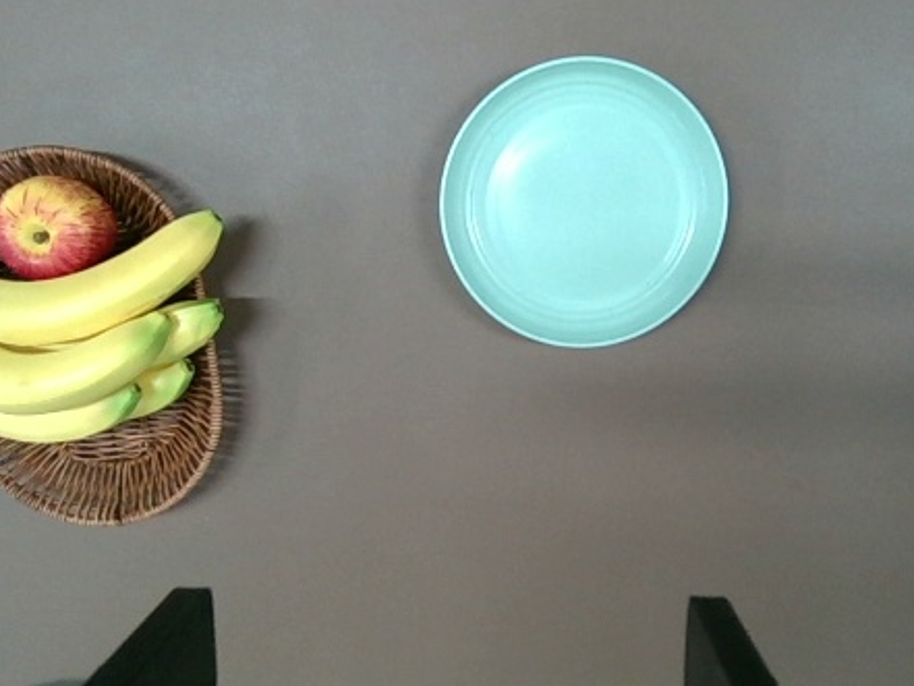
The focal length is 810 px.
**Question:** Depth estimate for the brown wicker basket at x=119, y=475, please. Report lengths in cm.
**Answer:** It's 61.3 cm away.

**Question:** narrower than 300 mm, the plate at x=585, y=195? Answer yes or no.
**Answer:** Yes.

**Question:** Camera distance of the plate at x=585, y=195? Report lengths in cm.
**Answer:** It's 56.9 cm away.

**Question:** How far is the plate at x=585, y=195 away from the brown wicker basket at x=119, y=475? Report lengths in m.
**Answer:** 0.411 m

